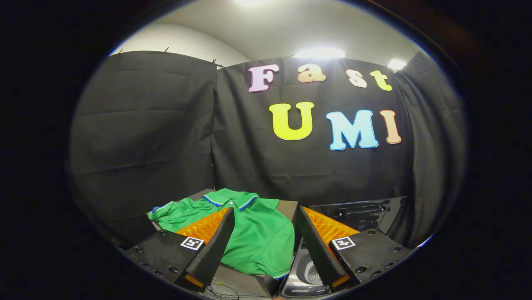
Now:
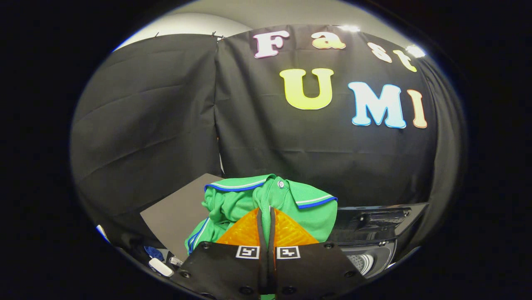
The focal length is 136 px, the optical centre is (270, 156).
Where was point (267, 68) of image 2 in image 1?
[258, 101]
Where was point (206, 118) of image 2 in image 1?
[204, 145]
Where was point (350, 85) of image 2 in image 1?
[327, 115]
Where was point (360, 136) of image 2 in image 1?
[337, 159]
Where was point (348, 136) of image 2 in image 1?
[327, 160]
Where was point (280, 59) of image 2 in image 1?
[270, 93]
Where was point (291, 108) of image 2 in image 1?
[278, 139]
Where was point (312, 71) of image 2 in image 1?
[296, 105]
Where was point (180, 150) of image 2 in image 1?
[178, 171]
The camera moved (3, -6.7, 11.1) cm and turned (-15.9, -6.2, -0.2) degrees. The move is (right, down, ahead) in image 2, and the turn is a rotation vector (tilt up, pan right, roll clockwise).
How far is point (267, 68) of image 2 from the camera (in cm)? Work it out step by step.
In image 1: (258, 101)
Lens distortion: too large to triangulate
Estimated depth ≈ 72.6 cm
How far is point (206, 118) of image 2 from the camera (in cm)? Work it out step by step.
In image 1: (204, 145)
Lens distortion: too large to triangulate
Estimated depth ≈ 81.6 cm
